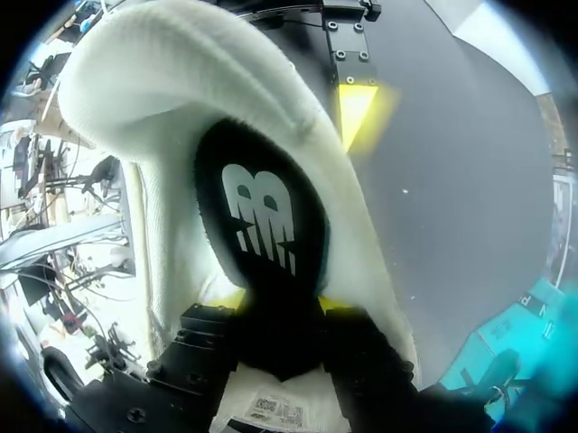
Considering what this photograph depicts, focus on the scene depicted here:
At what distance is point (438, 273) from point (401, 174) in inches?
3.48

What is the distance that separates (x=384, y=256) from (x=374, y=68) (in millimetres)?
117

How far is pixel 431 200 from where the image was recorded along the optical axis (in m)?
0.105

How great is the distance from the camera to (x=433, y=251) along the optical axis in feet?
0.360

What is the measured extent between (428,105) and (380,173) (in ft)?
0.242

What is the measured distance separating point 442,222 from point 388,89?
0.341ft

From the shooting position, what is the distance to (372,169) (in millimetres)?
110

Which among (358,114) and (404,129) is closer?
(358,114)

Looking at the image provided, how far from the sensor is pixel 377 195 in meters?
0.112

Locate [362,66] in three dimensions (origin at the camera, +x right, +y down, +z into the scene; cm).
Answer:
(3.8, -7.3, 6.4)

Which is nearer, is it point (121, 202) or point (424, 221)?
point (424, 221)

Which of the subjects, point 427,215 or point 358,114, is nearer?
point 358,114

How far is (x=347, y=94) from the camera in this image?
0.071m

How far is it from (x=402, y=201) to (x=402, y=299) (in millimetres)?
79

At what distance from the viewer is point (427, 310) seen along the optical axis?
0.118 meters

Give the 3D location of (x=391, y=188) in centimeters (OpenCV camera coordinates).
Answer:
(7.1, -2.0, 10.9)

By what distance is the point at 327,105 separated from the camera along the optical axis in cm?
10.6

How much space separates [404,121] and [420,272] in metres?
0.112

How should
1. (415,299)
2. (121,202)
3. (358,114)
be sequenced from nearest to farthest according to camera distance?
1. (358,114)
2. (415,299)
3. (121,202)

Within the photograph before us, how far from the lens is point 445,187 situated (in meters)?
0.100

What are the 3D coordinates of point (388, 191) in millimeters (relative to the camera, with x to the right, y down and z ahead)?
(69, -18, 110)

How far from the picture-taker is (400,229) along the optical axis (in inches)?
4.44

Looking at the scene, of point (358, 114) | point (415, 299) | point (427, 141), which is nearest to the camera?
point (358, 114)
